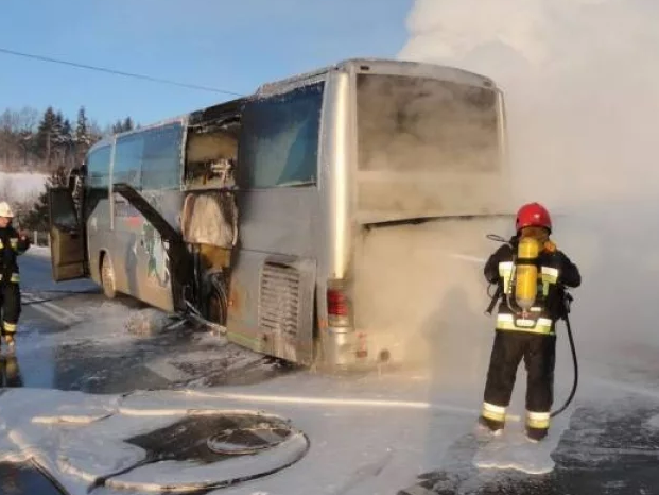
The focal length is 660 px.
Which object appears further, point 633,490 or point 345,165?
point 345,165

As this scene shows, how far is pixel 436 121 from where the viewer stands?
6919 mm

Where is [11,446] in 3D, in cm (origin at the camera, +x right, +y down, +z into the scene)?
(-228, 143, 501)

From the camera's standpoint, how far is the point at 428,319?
6.81 metres

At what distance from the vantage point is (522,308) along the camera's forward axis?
4456 millimetres

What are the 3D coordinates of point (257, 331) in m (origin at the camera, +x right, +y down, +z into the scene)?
(-0.78, 0.93, 7.41)

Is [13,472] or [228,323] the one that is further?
[228,323]

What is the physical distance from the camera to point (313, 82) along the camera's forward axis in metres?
6.54

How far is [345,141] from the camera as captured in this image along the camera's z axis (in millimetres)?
6114

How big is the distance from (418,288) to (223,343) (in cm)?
336

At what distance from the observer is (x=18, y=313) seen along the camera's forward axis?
9.00m

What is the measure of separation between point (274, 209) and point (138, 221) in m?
4.75

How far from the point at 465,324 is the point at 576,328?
8.45 ft

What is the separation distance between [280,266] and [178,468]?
2.87 meters

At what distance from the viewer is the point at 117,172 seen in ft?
39.0

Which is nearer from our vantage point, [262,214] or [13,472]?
[13,472]

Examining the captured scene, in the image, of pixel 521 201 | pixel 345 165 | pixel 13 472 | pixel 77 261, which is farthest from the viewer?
pixel 77 261

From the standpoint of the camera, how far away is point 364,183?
6.29m

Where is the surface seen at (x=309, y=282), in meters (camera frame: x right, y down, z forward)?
(-0.19, 0.33, 6.50)

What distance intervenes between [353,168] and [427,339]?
76.8 inches

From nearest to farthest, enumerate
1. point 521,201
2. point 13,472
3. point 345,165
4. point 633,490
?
point 633,490, point 13,472, point 345,165, point 521,201

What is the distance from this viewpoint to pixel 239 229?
25.8ft

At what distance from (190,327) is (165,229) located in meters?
1.83
